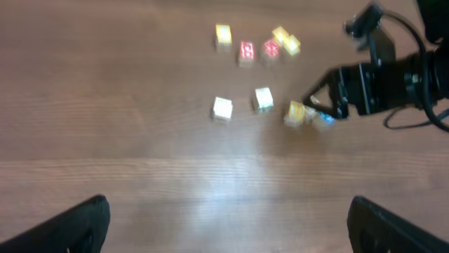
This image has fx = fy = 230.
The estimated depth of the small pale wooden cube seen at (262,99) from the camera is 426 millimetres.
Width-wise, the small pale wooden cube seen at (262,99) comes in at 37 millimetres.
